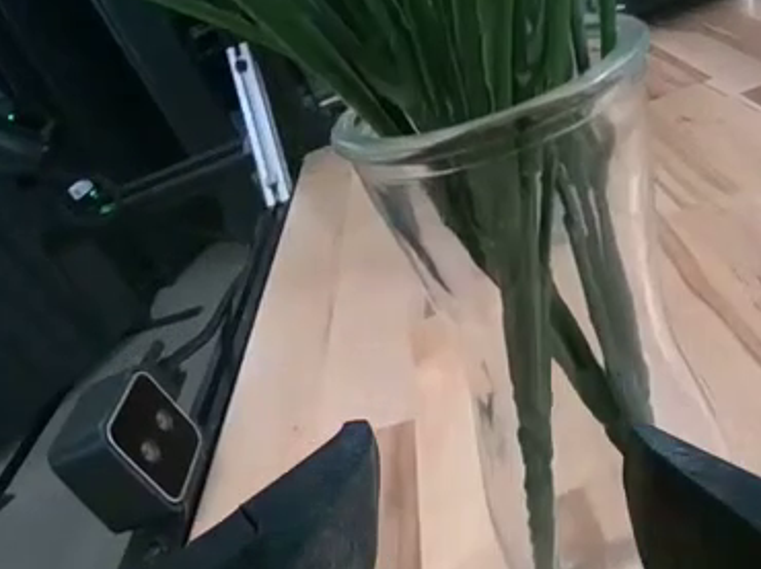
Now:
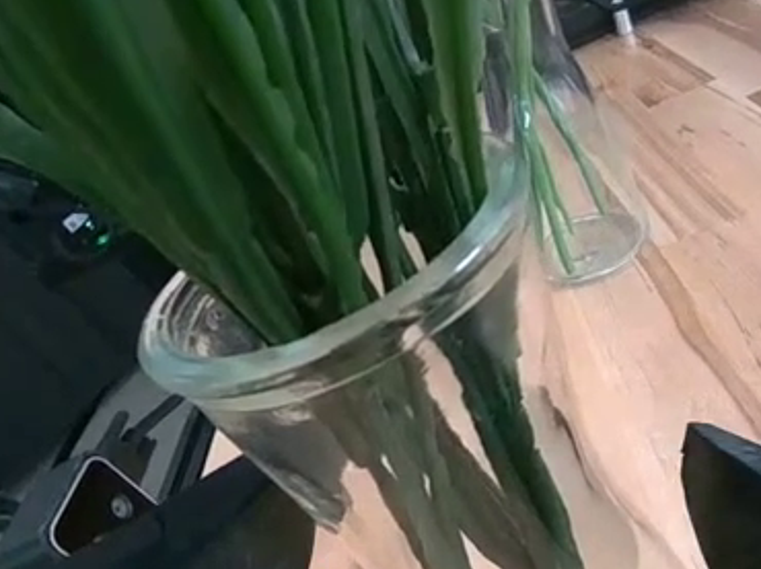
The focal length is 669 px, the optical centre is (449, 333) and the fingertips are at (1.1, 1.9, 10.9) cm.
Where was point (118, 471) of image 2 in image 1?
[160, 387]
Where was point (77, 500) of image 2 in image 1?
[127, 407]
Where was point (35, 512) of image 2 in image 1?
[92, 411]
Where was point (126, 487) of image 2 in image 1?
[166, 403]
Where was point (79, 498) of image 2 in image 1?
[129, 406]
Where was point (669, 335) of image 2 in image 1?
[676, 286]
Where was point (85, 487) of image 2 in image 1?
[133, 398]
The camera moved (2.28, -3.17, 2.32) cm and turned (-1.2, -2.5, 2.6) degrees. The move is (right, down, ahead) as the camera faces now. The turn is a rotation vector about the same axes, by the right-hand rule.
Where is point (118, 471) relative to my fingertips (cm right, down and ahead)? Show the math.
Match in image 1: (160, 387)
Lens distortion: small
With the camera's turn undone = (160, 387) rotated by (1.2, 2.5, -2.6) degrees = (197, 384)
Parallax in y = 384 − 471 = -87 px
Pixels from centre = 384 − 333 = 51 px
Depth = (focal length × move down − pixels from centre × move ahead) ÷ parallax = (669 × (-3.17) − 51 × 2.32) ÷ (-87) = (-2120.73 − 118.32) ÷ (-87) = -2239.05 ÷ (-87) = 25.7 cm
Right of the camera = (x − centre x) × depth ÷ focal length = (118 − 449) × 25.7 ÷ 669 = -12.7 cm
Down from the camera = (y − centre y) × depth ÷ focal length = (471 − 333) × 25.7 ÷ 669 = 5.3 cm
Offset = (right, down, depth) − fingertips = (-12.7, 5.3, 25.7) − (1.1, 1.9, 10.9) = (-13.8, 3.4, 14.8) cm
Between the fingers? no
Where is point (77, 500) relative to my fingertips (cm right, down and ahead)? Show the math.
Match in image 1: (127, 407)
Lens distortion: small
With the camera's turn undone = (127, 407) rotated by (1.2, 2.5, -2.6) degrees = (166, 405)
Parallax in y = 405 − 500 = -95 px
Pixels from centre = 405 − 333 = 72 px
Depth = (focal length × move down − pixels from centre × move ahead) ÷ parallax = (669 × (-3.17) − 72 × 2.32) ÷ (-95) = (-2120.73 − 167.04) ÷ (-95) = -2287.77 ÷ (-95) = 24.1 cm
Right of the camera = (x − centre x) × depth ÷ focal length = (77 − 449) × 24.1 ÷ 669 = -13.4 cm
Down from the camera = (y − centre y) × depth ÷ focal length = (500 − 333) × 24.1 ÷ 669 = 6.0 cm
Offset = (right, down, depth) − fingertips = (-13.4, 6.0, 24.1) − (1.1, 1.9, 10.9) = (-14.5, 4.1, 13.2) cm
Between the fingers? no
